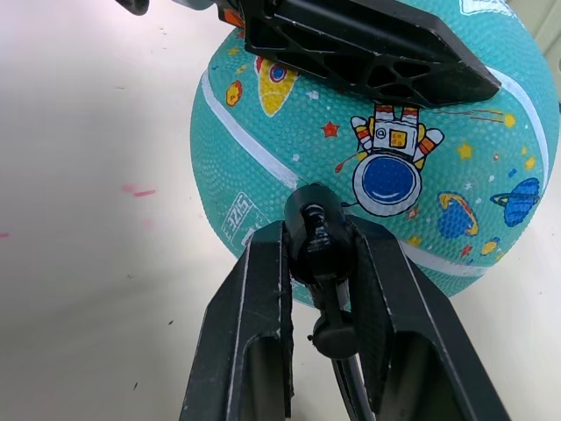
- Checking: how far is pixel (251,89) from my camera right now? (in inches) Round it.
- Approx. 5 in.
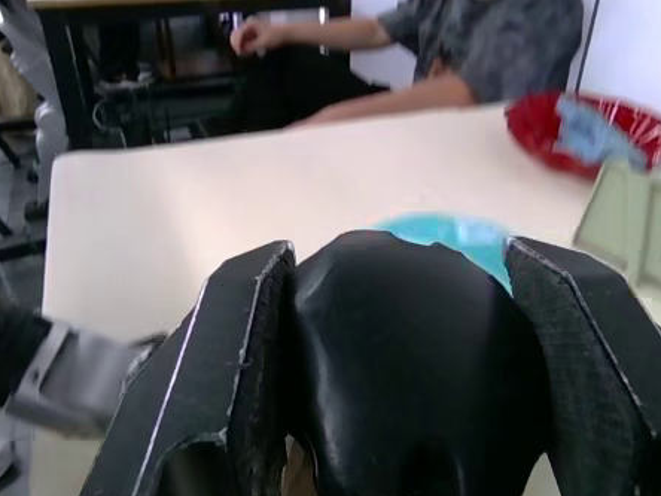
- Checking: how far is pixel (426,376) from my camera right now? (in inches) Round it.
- Approx. 3 in.
